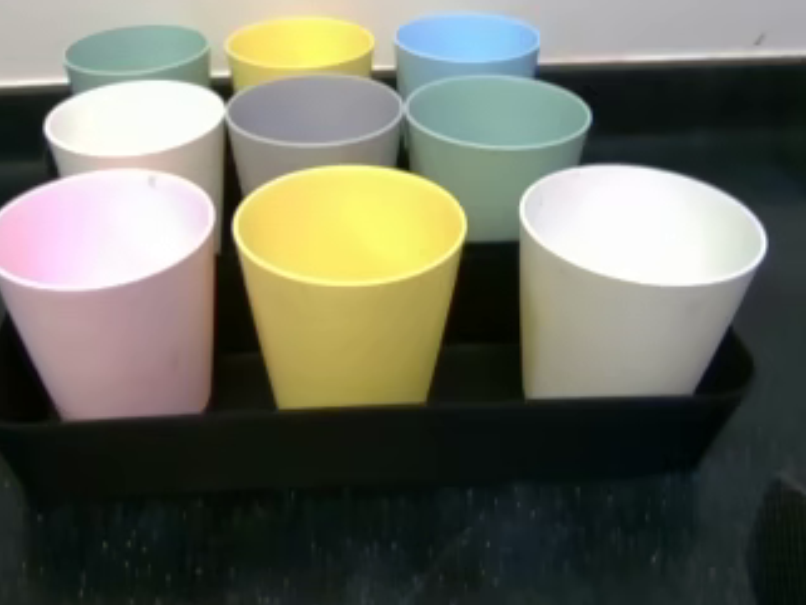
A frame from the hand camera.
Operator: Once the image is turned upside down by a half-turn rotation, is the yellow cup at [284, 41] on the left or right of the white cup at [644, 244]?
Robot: right
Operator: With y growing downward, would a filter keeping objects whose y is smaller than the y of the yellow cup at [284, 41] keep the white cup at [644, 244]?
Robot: no
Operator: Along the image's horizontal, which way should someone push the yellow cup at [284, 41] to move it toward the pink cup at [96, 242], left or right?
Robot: left
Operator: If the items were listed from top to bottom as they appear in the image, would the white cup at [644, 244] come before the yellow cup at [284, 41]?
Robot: no
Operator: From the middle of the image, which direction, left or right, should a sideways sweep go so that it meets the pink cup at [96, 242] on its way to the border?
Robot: left
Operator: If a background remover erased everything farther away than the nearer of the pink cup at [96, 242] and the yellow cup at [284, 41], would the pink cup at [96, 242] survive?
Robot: yes
